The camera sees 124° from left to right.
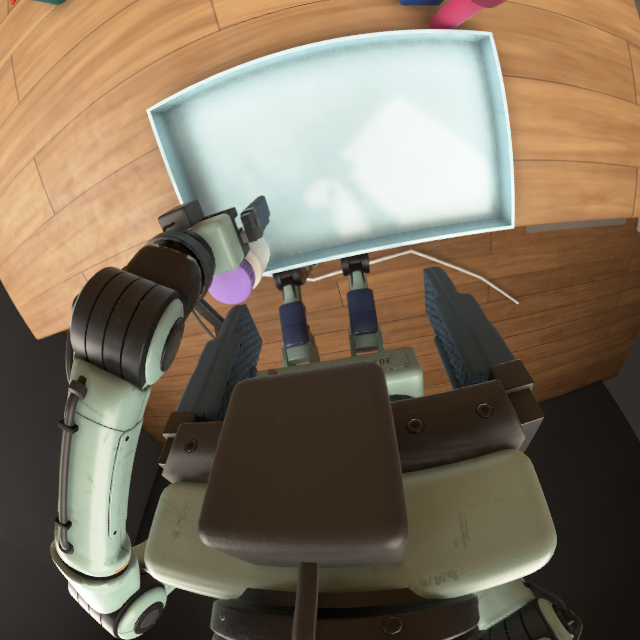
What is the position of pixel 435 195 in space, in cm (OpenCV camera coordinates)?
(17.3, -18.6, 39.2)

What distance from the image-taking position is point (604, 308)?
53.10 inches

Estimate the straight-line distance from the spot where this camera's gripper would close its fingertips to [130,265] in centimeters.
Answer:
15.6

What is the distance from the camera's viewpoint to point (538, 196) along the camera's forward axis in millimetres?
376

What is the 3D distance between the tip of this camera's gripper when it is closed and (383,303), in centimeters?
127.3

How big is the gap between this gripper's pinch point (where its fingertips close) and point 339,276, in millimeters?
1177

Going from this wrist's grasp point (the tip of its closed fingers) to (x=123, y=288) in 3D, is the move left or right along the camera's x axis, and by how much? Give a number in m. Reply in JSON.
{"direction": "left", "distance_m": 0.124}

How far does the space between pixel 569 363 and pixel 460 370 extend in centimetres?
239.9

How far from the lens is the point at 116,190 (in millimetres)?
388

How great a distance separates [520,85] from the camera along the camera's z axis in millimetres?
273

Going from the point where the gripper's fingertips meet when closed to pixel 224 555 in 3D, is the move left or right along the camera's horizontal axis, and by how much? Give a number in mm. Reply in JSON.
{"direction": "left", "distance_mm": 29}

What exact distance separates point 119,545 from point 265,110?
50.4 cm

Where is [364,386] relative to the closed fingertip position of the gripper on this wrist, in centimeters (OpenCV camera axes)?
(-0.1, 1.8, -10.7)

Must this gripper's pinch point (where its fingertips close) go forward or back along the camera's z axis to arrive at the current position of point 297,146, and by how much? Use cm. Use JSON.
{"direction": "forward", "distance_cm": 20.1}

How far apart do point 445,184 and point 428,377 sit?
59.01 inches

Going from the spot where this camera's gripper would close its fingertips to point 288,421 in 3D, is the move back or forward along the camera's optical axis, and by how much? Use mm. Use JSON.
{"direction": "back", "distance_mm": 110}

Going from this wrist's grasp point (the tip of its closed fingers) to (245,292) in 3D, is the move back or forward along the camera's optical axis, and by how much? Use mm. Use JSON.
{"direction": "forward", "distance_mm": 180}

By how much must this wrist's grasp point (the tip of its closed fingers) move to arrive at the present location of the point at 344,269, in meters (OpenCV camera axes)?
(0.059, -0.134, 0.653)

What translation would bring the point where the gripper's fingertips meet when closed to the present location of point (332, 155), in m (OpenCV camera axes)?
(0.008, -0.221, 0.208)

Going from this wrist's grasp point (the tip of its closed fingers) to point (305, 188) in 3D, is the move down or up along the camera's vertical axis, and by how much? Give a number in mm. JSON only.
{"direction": "up", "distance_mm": 182}
